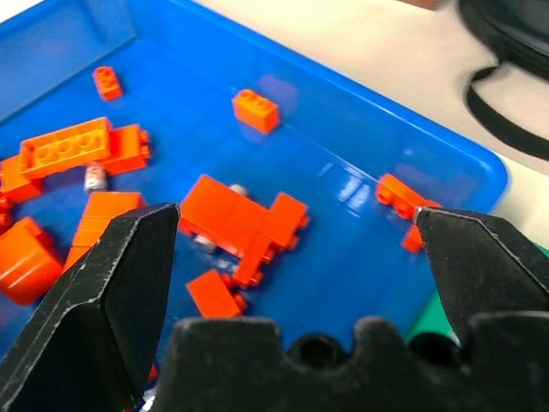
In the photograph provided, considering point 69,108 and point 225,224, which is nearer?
point 225,224

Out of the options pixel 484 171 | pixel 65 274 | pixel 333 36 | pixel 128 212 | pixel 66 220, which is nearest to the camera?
pixel 65 274

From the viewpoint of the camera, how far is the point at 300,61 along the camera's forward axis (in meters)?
0.23

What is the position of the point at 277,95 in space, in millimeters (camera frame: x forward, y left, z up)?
(261, -2, 74)

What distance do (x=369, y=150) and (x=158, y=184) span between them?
0.14 meters

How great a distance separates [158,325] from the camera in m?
0.08

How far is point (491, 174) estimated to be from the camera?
185 millimetres

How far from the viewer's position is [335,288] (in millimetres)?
201

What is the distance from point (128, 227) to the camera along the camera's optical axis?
0.240 ft

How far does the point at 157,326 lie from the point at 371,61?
290mm

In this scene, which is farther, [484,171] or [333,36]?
[333,36]

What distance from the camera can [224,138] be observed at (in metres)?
0.27

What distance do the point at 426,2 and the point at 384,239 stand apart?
9.87 inches

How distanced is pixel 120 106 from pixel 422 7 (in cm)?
28.0

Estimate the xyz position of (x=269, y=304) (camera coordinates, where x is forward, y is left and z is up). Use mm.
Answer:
(198, 3, -51)

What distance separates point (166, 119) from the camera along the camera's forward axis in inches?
11.28

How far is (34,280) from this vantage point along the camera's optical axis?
7.91 inches

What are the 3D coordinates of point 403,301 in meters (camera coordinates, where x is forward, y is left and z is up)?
(0.148, -0.050, -0.037)

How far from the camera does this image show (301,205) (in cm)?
21.6

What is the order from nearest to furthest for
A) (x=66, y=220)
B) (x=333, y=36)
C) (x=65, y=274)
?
(x=65, y=274) → (x=66, y=220) → (x=333, y=36)

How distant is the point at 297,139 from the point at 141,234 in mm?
203

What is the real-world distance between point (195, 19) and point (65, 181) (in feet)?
0.47

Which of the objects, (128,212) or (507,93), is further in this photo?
(507,93)
